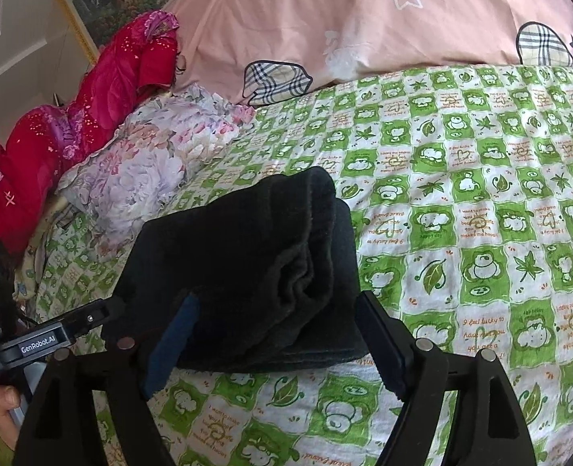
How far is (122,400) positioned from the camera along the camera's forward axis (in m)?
0.045

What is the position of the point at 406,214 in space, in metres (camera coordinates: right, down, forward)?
(0.104, -0.015, 0.197)

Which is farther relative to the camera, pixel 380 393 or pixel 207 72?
pixel 207 72

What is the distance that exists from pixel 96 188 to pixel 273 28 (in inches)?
18.63

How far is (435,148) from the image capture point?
8.98 inches

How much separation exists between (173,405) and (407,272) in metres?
0.215

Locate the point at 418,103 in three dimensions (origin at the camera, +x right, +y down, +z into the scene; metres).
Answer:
(0.176, -0.168, 0.261)

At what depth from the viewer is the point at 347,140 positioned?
294 mm

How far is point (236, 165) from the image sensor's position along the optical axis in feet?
1.287

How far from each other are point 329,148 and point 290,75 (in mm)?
226

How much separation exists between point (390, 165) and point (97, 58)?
1.547 meters

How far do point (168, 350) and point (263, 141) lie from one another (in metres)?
0.389

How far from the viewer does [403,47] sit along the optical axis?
0.884 feet

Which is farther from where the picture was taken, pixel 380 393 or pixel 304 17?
pixel 304 17

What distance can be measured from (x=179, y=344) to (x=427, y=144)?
0.288 metres

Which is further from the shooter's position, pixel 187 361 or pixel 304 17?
pixel 304 17

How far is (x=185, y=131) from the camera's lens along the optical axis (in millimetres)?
464

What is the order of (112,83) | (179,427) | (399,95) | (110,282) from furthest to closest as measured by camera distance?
1. (112,83)
2. (110,282)
3. (399,95)
4. (179,427)

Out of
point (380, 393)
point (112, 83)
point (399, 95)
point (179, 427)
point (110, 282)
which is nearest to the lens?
point (380, 393)

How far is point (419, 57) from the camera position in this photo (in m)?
0.271

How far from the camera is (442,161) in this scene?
216 millimetres

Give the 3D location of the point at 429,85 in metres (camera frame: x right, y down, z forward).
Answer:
(0.205, -0.205, 0.264)

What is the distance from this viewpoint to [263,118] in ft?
1.529
